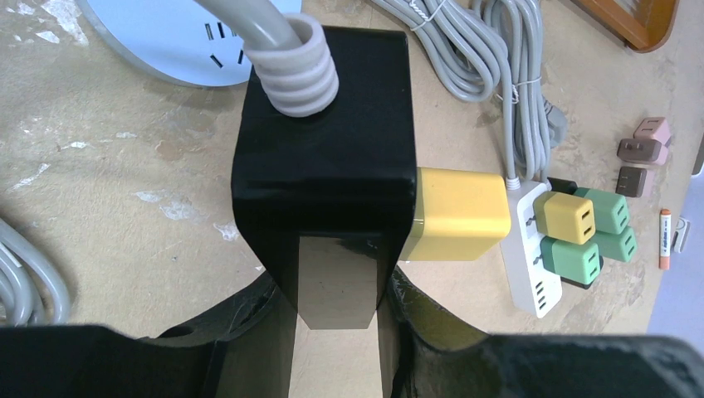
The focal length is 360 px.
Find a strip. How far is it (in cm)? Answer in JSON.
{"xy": [531, 265], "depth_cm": 37.3}
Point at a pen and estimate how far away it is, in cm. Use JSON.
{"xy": [667, 236], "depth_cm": 61.1}
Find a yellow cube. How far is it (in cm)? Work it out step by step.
Position in the image: (564, 217)
Endpoints: (559, 239), (570, 195)
Size in pixels = sqrt((570 - 559)^2 + (239 - 195)^2) = 45 px
Real size ≈ 4.4 cm
Depth = focal length * real size / size in pixels = 360 * 4.4 / 45 = 35.2 cm
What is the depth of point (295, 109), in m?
0.066
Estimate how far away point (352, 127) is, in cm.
6.7
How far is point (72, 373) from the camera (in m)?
0.033
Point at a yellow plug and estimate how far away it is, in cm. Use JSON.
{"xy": [457, 214], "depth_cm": 12.2}
